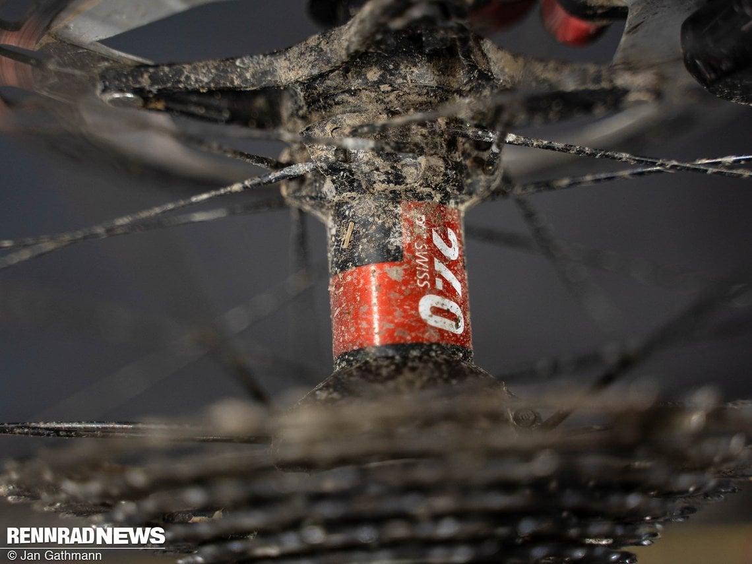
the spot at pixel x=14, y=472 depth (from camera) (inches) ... 9.1
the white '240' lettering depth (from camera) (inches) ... 10.7
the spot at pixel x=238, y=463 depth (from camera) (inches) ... 8.3
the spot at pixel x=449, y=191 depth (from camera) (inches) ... 10.9
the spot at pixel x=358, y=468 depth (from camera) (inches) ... 8.4
